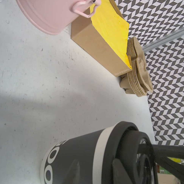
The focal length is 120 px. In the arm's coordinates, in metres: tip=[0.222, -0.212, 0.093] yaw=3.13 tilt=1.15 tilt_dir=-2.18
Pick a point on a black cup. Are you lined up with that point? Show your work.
Black cup: pixel (84, 145)
Where the gripper would land if it went straight down: (27, 161)
Gap right in the picture: about 0.015 m
Gap up in the picture: about 0.016 m
Picture right, in the arm's axes = (cos(yaw), sin(yaw)) = (cos(3.13), sin(3.13)) = (-1.000, 0.012)
Picture up, in the arm's axes = (-sin(yaw), cos(yaw)) = (-0.012, -1.000)
Move = gap right * picture right + gap up * picture up = 0.015 * (-1.000, 0.012) + 0.016 * (-0.012, -1.000) = (-0.015, -0.016) m
New position = tip + move = (0.222, -0.212) + (-0.015, -0.016) = (0.207, -0.228) m
Length of the move = sqrt((-0.015)^2 + (-0.016)^2) = 0.022 m
Lined up (within 0.02 m)? 0.022 >= 0.02, so no
